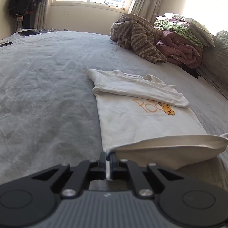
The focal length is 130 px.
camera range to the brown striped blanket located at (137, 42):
32.8 in
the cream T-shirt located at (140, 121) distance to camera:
12.1 in
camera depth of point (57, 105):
10.9 in
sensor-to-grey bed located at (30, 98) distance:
10.8 in
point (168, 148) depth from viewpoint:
7.0 in
